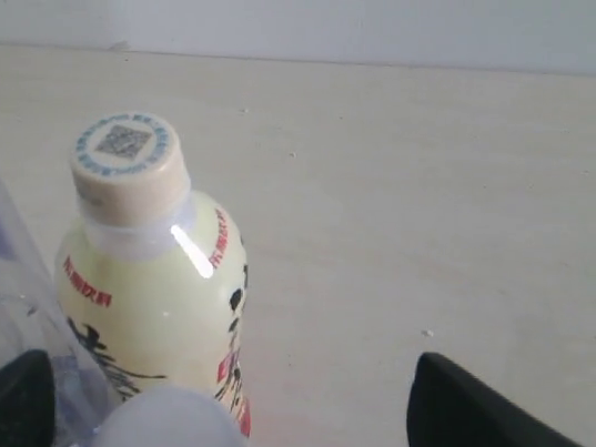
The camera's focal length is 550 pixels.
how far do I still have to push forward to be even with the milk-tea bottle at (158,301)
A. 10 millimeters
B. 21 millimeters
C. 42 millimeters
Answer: C.
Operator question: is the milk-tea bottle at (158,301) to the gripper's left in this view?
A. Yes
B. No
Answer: A.
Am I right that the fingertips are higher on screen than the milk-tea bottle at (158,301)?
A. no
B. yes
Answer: A.
